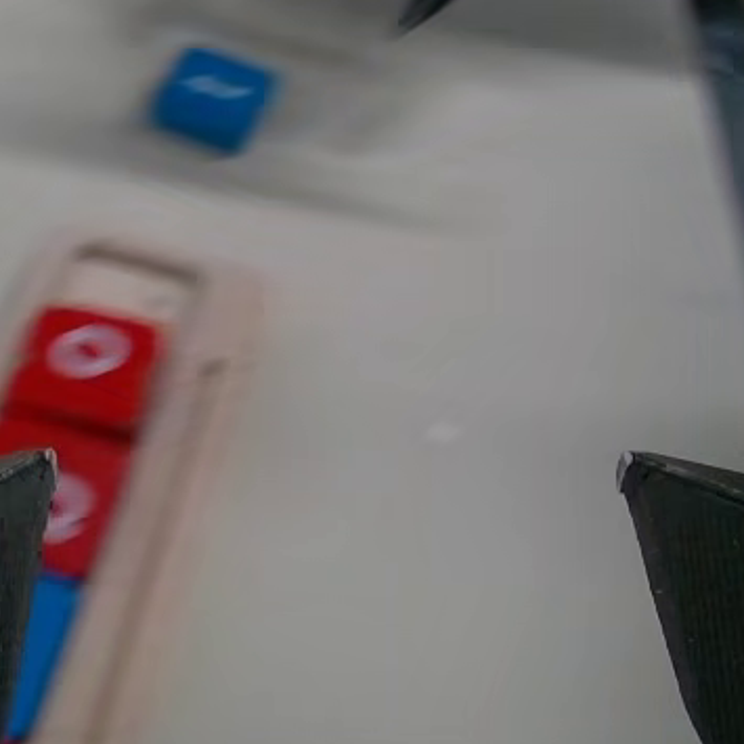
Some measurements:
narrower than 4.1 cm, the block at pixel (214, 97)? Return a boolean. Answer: True
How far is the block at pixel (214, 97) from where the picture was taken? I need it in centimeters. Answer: About 24.0 cm.
